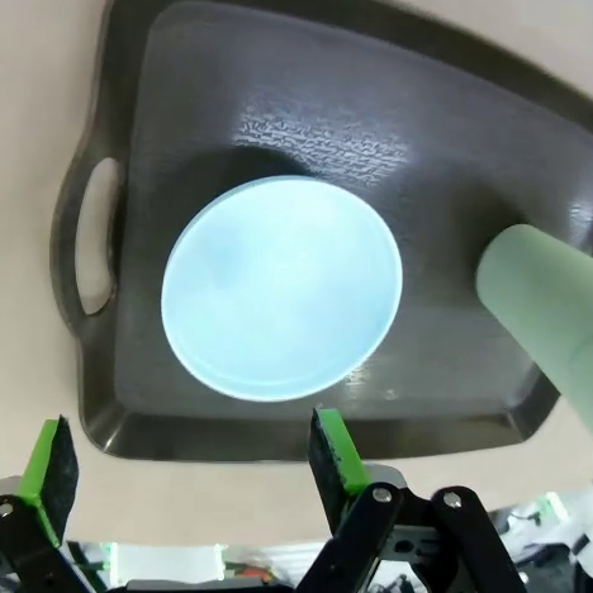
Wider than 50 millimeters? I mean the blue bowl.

Yes.

